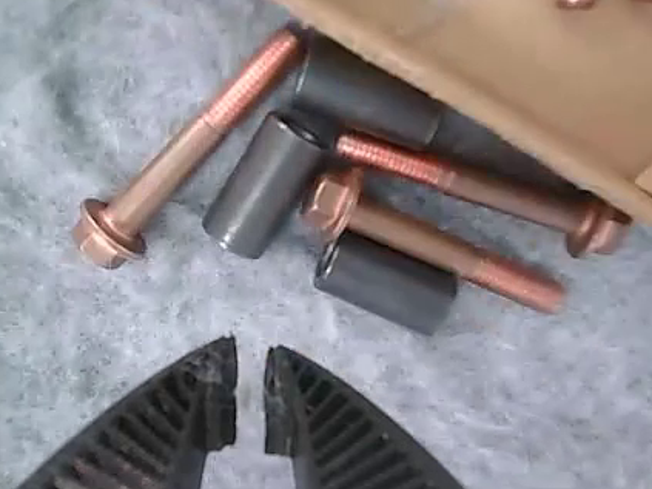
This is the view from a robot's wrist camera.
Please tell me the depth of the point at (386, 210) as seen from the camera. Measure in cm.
18.0 cm.
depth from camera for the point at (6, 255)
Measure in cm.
18.9 cm.
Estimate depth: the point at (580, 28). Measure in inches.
6.8 in.
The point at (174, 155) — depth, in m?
0.174 m.
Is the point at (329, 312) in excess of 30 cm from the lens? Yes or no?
No.
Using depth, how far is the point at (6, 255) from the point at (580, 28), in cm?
16.1 cm.
